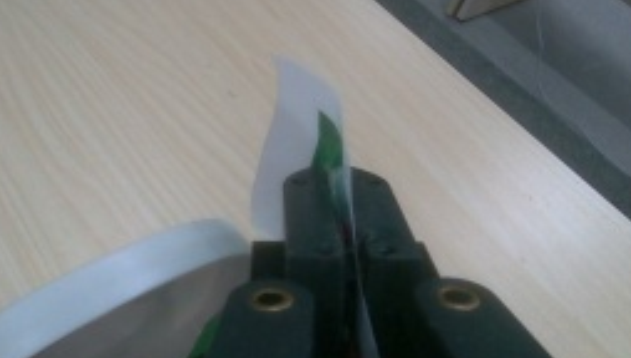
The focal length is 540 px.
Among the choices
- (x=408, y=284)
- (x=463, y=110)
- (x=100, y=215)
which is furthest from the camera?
(x=463, y=110)

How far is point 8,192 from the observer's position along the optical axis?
0.989 feet

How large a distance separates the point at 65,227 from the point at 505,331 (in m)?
0.286

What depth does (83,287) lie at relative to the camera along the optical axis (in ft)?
0.327

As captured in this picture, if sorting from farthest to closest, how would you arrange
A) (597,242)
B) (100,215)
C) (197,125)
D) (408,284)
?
(597,242), (197,125), (100,215), (408,284)

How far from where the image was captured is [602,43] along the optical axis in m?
1.954

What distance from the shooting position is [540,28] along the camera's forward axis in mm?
1910

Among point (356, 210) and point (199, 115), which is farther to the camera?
point (199, 115)

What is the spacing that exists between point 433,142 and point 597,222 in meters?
0.135

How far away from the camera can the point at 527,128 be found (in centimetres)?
155.6

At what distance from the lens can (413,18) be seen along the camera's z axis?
174.4cm

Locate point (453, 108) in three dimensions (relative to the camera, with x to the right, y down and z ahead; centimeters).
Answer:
(11.3, -5.9, 45.6)

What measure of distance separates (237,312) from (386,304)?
2.3 centimetres

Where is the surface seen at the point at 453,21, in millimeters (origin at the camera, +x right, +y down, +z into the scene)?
(448, -518, 1797)

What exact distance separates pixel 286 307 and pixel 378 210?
0.031m

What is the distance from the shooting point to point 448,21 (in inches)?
70.45

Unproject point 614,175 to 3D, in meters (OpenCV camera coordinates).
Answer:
(0.817, -0.011, 1.533)

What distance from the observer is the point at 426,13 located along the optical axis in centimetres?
177.7

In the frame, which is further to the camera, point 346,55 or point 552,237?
point 346,55

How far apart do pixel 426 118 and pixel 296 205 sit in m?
0.361

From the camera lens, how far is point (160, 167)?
340 mm

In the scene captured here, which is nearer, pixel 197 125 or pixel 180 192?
pixel 180 192

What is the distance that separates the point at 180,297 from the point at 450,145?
345 mm
